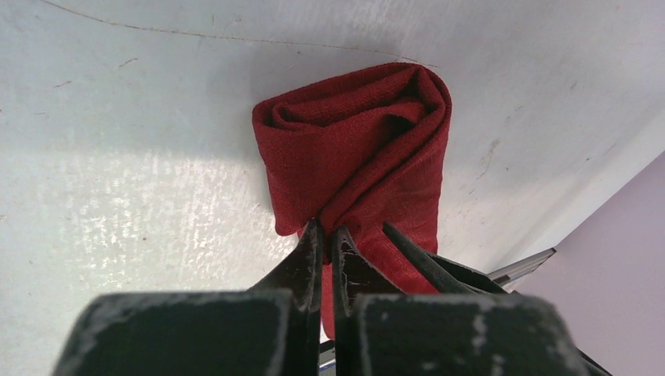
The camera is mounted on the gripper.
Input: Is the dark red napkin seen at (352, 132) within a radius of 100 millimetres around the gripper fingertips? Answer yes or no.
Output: yes
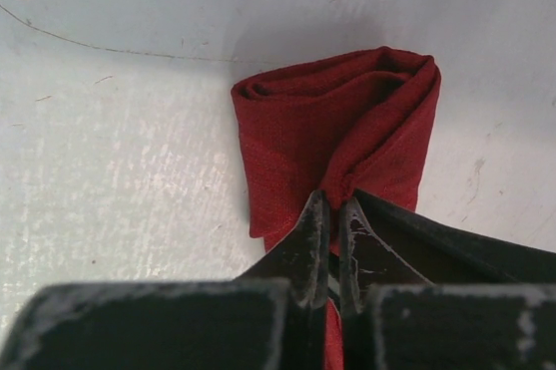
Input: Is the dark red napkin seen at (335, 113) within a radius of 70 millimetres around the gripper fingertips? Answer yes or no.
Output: yes
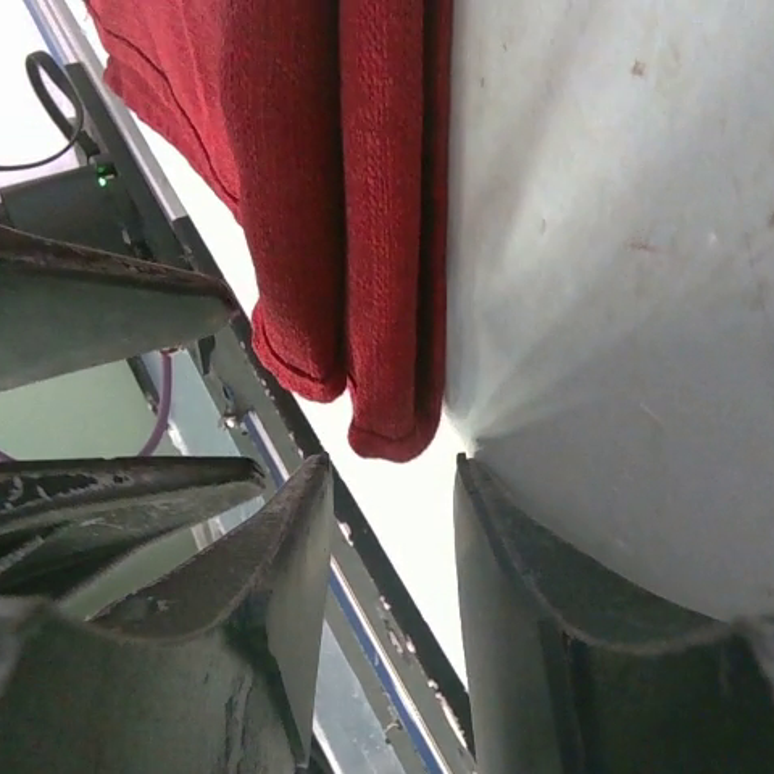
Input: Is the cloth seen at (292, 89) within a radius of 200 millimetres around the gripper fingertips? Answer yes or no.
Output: yes
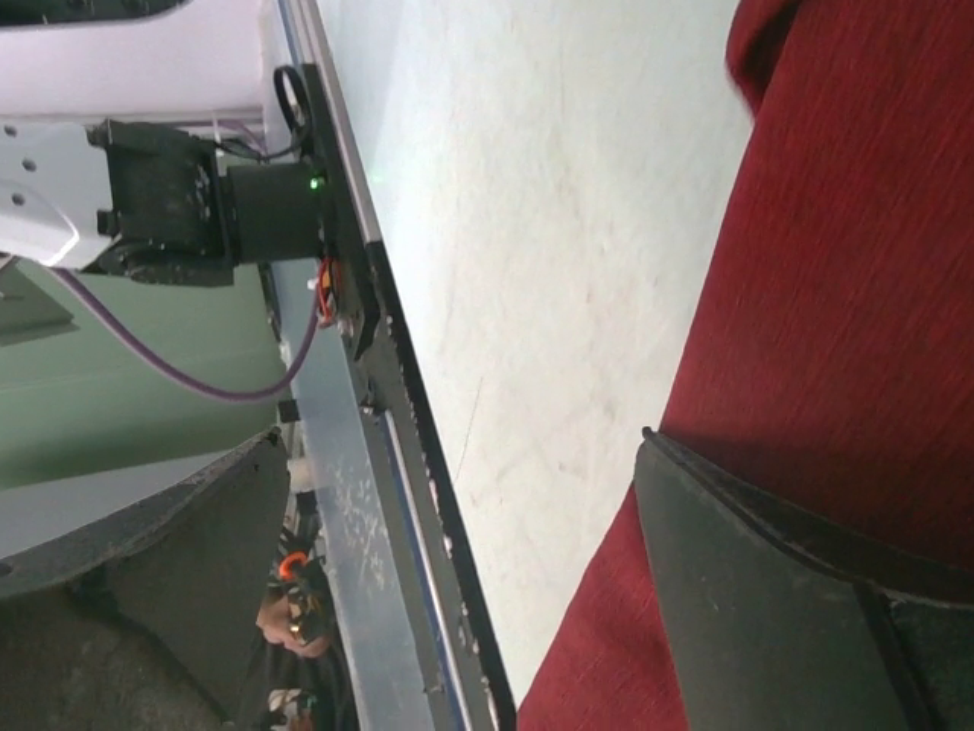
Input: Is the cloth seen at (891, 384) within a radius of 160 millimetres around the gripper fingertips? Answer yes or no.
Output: yes
